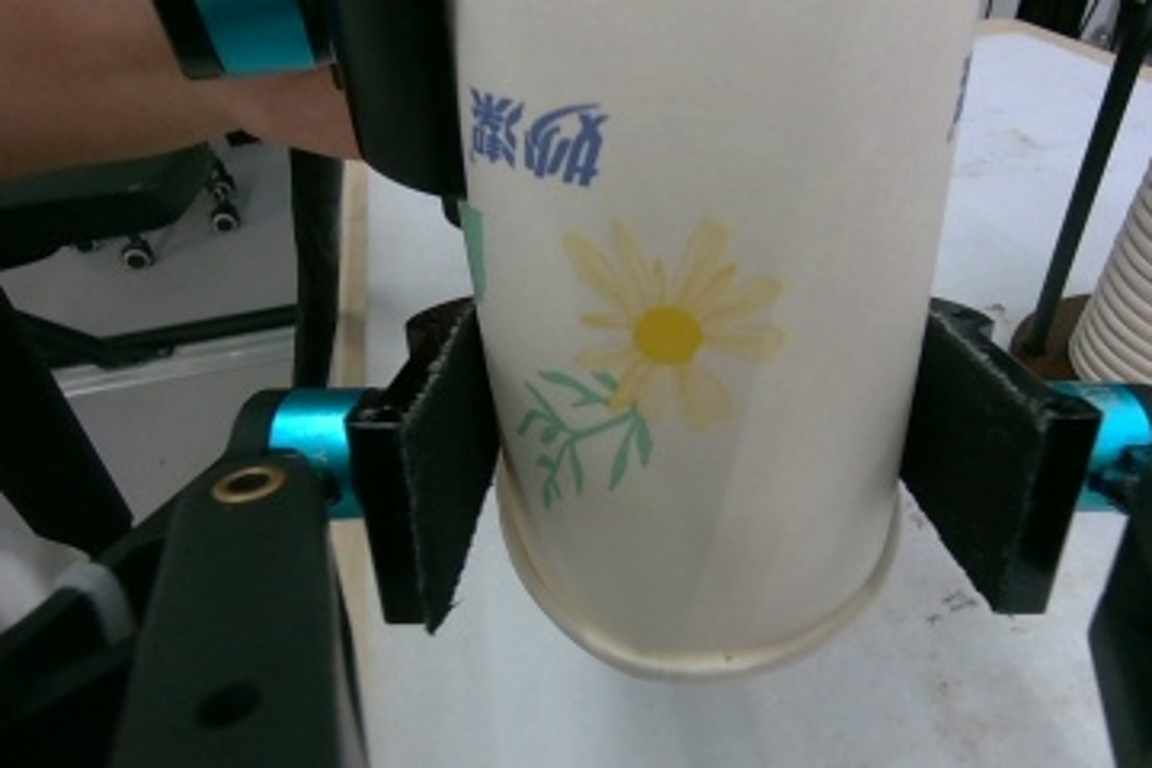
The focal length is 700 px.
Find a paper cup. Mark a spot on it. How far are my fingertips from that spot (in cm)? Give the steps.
Where the fingertips would meet: at (690, 436), depth ≈ 11.2 cm
Paper cup: at (708, 139), depth ≈ 6.6 cm
Forward = object depth - fingertip depth = 6.6 - 11.2 = -4.6 cm
Right of the fingertips ≈ -0.2 cm
Down from the fingertips ≈ -3.2 cm
Distance = √(forward² + right² + down²) = √((-4.6)² + (-0.2)² + (-3.2)²) = 5.6 cm
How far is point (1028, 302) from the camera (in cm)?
28.9
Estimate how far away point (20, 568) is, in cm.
29.4
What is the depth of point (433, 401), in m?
0.083
